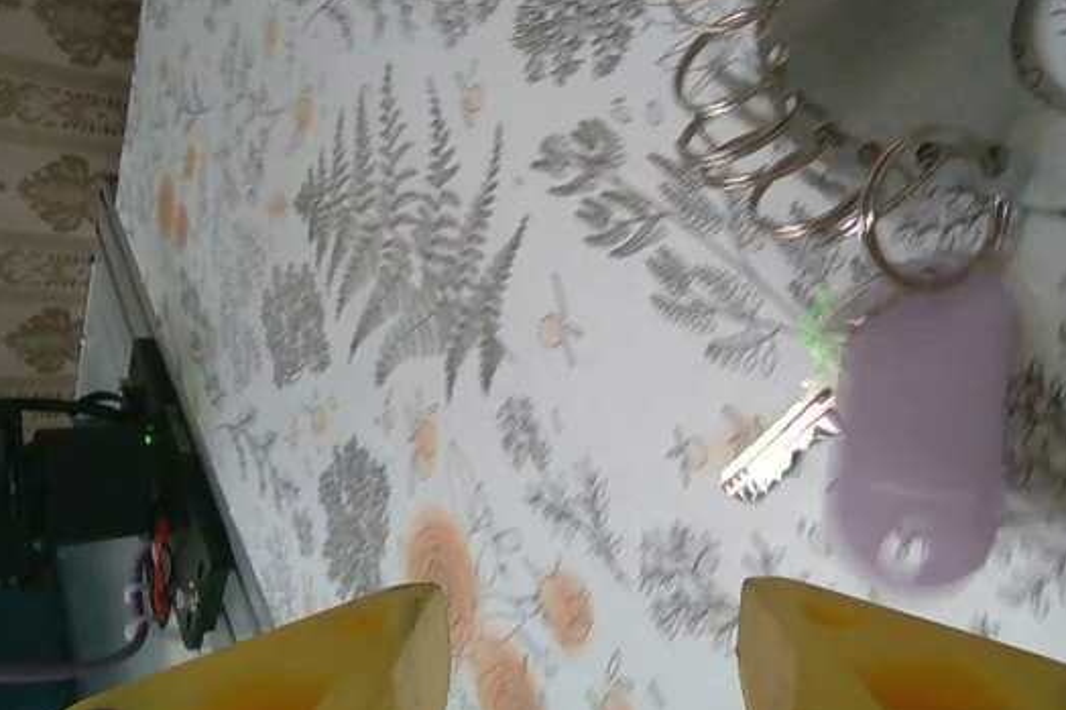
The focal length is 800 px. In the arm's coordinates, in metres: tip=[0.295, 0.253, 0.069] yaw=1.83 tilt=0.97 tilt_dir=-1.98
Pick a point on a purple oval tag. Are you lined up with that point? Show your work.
Purple oval tag: at (920, 438)
Spot straight below the gripper: (855, 547)
Error right in the image ~ 0.012 m
Error up in the image ~ 0.019 m
Image right, in the arm's axes = (cos(yaw), sin(yaw)) = (cos(1.83), sin(1.83)) = (-0.256, 0.967)
Image up, in the arm's axes = (-sin(yaw), cos(yaw)) = (-0.967, -0.256)
Move = error right * image right + error up * image up = 0.012 * (-0.256, 0.967) + 0.019 * (-0.967, -0.256) = (-0.021, 0.007) m
Target = tip + move = (0.295, 0.253) + (-0.021, 0.007) = (0.274, 0.260) m
Distance to move = sqrt((-0.021)**2 + 0.007**2) = 0.022 m
Lined up (within 0.02 m)? 0.022 >= 0.02, so no
